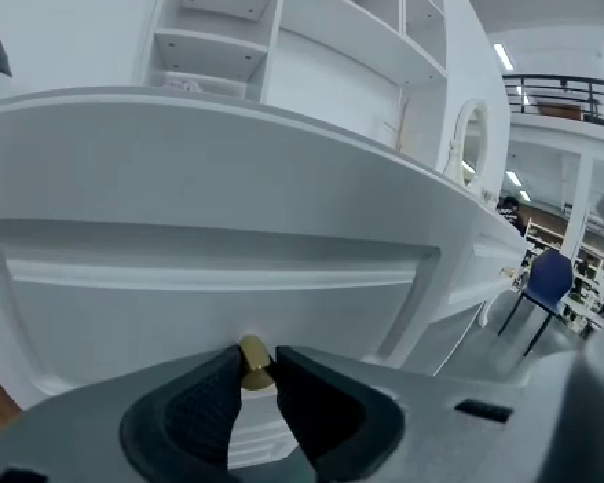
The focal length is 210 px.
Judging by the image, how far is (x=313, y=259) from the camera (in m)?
0.113

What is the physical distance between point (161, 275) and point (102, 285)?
0.107 ft

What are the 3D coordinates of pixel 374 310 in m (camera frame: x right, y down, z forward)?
(0.052, 0.047, 0.142)

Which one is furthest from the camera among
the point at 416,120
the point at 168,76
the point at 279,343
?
the point at 416,120

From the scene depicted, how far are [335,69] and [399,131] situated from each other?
36.1 cm

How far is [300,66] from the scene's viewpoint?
63.0cm

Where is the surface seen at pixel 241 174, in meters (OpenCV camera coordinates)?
(-0.024, -0.028, 0.081)

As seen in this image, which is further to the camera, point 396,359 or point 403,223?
point 396,359

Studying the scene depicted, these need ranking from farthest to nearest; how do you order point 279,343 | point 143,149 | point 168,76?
1. point 168,76
2. point 279,343
3. point 143,149

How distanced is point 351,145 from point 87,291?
15.1 centimetres

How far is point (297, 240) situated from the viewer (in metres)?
0.106

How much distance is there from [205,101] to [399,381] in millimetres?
121

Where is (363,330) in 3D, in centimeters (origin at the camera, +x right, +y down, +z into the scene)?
(4.6, 6.3, 14.4)

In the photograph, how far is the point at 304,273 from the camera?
11.3 cm

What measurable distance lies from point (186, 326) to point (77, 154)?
96 millimetres

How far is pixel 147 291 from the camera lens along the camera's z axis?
0.081 meters

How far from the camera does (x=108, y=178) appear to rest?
0.058 meters

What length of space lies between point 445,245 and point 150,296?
0.641ft

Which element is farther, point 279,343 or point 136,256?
point 279,343

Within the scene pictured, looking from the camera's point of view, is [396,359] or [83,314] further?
[396,359]

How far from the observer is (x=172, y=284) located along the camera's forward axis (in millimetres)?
86

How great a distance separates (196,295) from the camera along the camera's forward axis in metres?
0.090

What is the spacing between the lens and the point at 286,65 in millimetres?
607
